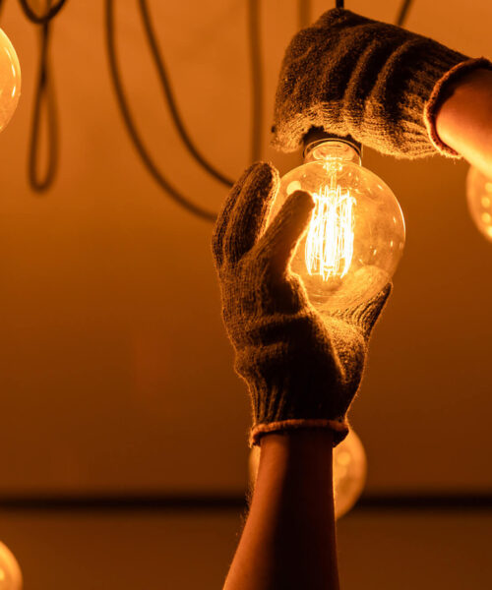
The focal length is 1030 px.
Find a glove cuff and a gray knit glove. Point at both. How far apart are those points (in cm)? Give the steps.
Glove cuff: pixel (298, 424), depth ~ 70.9 cm
Gray knit glove: pixel (283, 315), depth ~ 72.1 cm
Gap in the image plane ~ 7.5 cm
Depth gap = 72.1 - 70.9 = 1.2 cm
Total distance = sqrt(gap in the image plane**2 + depth gap**2) = sqrt(7.5**2 + 1.2**2) = 7.6 cm
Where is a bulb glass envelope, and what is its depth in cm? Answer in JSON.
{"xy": [344, 229], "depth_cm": 77.0}
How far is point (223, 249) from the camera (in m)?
0.760
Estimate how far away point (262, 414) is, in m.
0.730
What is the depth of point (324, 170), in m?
0.772
